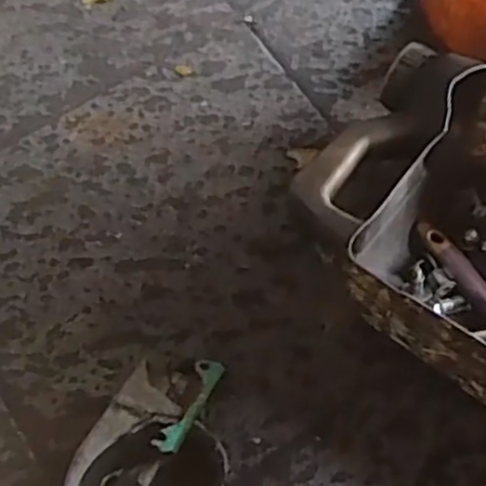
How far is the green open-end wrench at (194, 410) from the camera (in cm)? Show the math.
Opposite edges: (213, 361), (163, 453)
True size parallel to the image plane ≈ 6.7 cm
Size in the image = √((213 − 163)² + (453 − 361)²) = 105 px
Focal length ≈ 720 px
Depth = focal length × true size / size in the image = 720 × 6.7 / 105 = 45.9 cm
